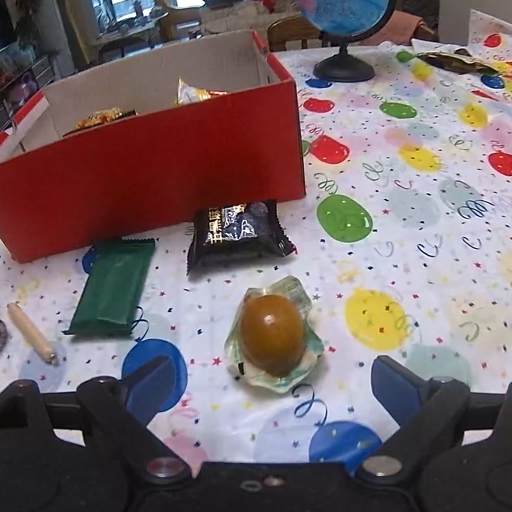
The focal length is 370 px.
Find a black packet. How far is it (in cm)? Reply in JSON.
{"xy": [238, 231], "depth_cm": 24.8}
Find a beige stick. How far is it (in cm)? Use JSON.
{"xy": [33, 333], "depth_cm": 22.6}
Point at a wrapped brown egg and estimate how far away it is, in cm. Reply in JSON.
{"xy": [273, 333], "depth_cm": 18.9}
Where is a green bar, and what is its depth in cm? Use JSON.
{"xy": [112, 286], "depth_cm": 24.5}
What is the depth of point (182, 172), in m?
0.26
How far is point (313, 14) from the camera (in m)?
0.41
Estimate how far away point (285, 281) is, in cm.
21.7
